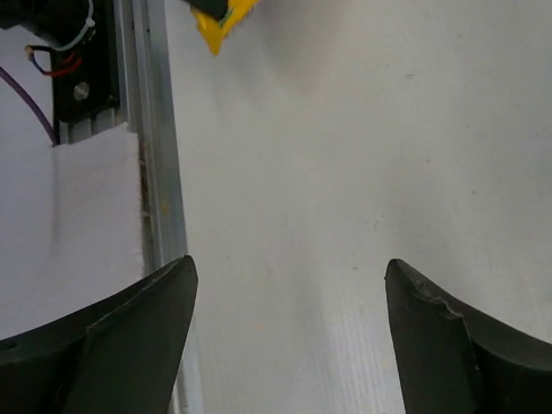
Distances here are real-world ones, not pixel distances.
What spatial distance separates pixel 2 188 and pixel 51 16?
189 mm

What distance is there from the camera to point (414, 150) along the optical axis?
1.001 feet

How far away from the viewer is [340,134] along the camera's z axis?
0.33 m

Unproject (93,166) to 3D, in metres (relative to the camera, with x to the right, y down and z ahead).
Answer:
(-0.173, -0.039, 0.437)

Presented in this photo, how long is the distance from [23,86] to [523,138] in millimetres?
510

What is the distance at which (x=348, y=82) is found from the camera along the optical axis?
34.0 centimetres

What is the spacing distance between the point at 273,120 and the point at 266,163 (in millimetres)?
36

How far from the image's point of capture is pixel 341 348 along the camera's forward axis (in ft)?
0.97

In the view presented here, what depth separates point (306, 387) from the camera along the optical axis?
299mm

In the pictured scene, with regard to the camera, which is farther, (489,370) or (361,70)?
(361,70)

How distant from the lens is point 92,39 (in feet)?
1.54

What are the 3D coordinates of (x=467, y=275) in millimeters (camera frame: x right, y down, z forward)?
(122, 43, 271)

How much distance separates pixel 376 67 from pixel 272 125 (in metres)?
0.09

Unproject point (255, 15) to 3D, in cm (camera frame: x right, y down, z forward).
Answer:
(-1.7, -16.7, 39.4)

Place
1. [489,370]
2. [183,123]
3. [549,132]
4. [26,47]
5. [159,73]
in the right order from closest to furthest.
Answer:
1. [489,370]
2. [549,132]
3. [183,123]
4. [159,73]
5. [26,47]

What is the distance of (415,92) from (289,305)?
178 mm

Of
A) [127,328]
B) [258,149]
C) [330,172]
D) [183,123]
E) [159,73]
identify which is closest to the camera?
[127,328]

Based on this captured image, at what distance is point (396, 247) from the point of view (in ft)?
0.97

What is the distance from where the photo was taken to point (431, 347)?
9.6 cm

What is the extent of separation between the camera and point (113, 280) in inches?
15.36

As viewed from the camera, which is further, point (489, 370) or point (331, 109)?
point (331, 109)

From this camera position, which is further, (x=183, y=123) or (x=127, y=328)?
(x=183, y=123)

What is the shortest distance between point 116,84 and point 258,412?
12.95 inches
